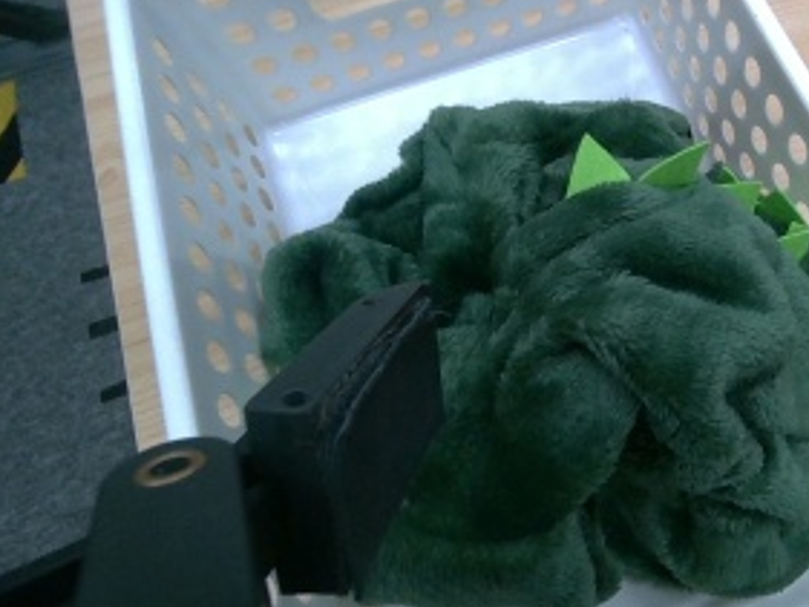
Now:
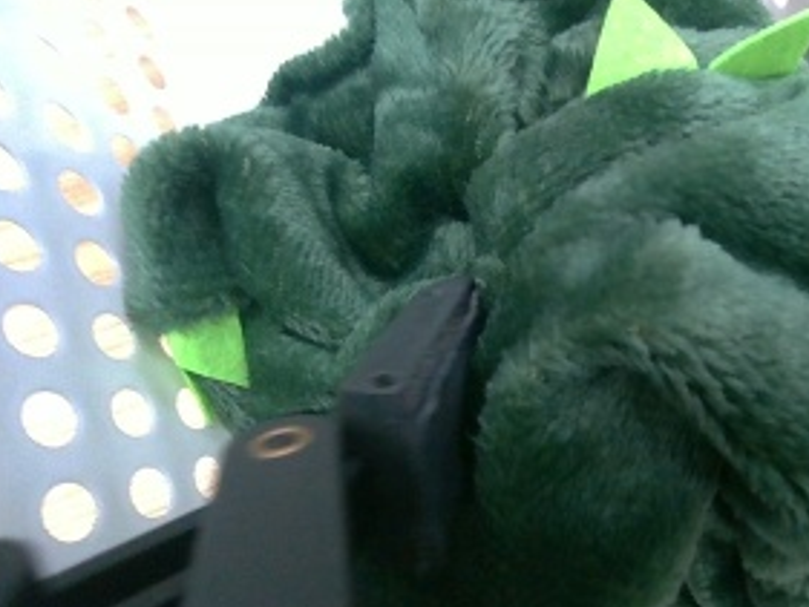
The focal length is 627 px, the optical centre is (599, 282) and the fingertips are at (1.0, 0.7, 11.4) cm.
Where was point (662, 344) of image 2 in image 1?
[594, 326]
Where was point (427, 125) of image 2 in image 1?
[459, 225]
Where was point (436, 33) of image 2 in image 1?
[465, 166]
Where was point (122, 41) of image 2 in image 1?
[249, 178]
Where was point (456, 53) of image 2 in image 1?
[478, 178]
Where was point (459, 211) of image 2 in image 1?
[481, 285]
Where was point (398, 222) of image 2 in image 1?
[439, 293]
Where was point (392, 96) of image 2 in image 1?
[435, 209]
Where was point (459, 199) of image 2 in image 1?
[481, 274]
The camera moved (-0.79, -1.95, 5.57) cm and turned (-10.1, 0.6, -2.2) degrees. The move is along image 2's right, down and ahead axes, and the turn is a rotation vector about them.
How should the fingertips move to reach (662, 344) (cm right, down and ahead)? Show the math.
In image 1: (594, 326)
Lens distortion: small
With the camera's turn undone = (594, 326) rotated by (10.1, -0.6, 2.2) degrees = (588, 215)
Shift in y = 215 - 344 = -129 px
Pixels from centre = 215 - 282 = -67 px
Depth = (focal length * move down - pixels from centre * move ahead) / shift = (627 * (-1.95) - (-67) * 5.57) / (-129) = (-1222.65 - (-373.19)) / (-129) = -849.46 / (-129) = 6.6 cm
Right of the camera = (x - centre x) * depth / focal length = (662 - 599) * 6.6 / 627 = 0.7 cm
Down from the camera = (y - centre y) * depth / focal length = (344 - 282) * 6.6 / 627 = 0.7 cm
From the fingertips = (right, down, depth) - fingertips = (0.7, 0.7, 6.6) - (1.0, 0.7, 11.4) = (-0.3, 0.0, -4.8) cm
Between the fingers? maybe
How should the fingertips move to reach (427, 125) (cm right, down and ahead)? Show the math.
In image 1: (459, 225)
Lens distortion: small
With the camera's turn undone = (459, 225) rotated by (10.1, -0.6, 2.2) degrees = (452, 105)
Shift in x = 452 - 427 = 25 px
Pixels from centre = 452 - 599 = -147 px
Depth = (focal length * move right - pixels from centre * move ahead) / shift = (627 * (-0.79) - (-147) * 5.57) / 25 = (-495.33 - (-818.79)) / 25 = 323.46 / 25 = 12.9 cm
Right of the camera = (x - centre x) * depth / focal length = (427 - 599) * 12.9 / 627 = -3.5 cm
Down from the camera = (y - centre y) * depth / focal length = (125 - 282) * 12.9 / 627 = -3.2 cm
From the fingertips = (right, down, depth) - fingertips = (-3.5, -3.2, 12.9) - (1.0, 0.7, 11.4) = (-4.5, -3.9, 1.5) cm
Between the fingers? no
